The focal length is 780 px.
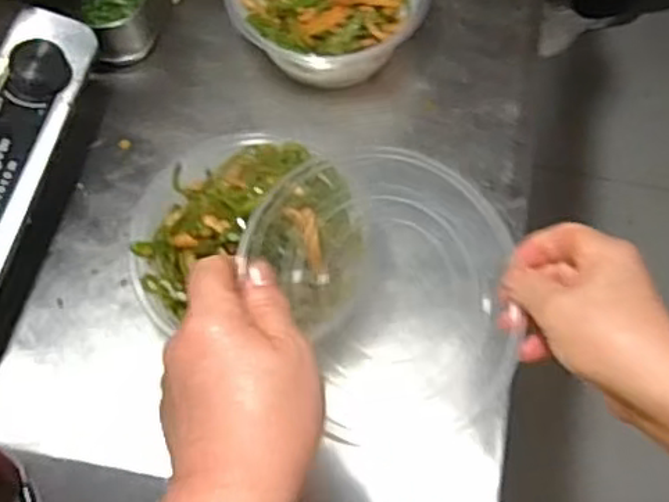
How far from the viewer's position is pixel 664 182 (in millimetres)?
1547

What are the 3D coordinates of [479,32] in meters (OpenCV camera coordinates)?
(0.129, -0.195, 0.670)

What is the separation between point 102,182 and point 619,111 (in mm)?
1360

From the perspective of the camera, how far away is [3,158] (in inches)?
22.19

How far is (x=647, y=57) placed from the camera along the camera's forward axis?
1.618 metres

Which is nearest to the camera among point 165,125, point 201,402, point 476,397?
point 201,402

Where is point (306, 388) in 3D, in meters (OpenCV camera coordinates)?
(-0.011, 0.060, 0.363)

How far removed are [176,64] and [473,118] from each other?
267 millimetres

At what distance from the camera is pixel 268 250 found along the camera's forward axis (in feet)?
1.627

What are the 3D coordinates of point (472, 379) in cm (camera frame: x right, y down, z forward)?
(9.8, 8.8, 55.7)

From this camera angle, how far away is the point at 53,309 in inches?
23.23

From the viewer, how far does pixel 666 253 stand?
1.482 metres

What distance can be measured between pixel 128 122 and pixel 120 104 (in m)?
0.022

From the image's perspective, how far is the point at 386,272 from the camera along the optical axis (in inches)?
23.12

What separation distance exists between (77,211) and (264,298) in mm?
290

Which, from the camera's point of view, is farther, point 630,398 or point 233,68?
point 233,68

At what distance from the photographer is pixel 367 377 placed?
0.558m

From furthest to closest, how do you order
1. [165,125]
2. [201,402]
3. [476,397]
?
[165,125] → [476,397] → [201,402]

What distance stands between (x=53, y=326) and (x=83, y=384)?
48 mm

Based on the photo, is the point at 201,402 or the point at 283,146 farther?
the point at 283,146

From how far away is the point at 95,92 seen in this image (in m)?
0.690

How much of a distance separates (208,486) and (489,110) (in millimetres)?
417

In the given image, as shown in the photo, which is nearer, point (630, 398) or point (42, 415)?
point (630, 398)
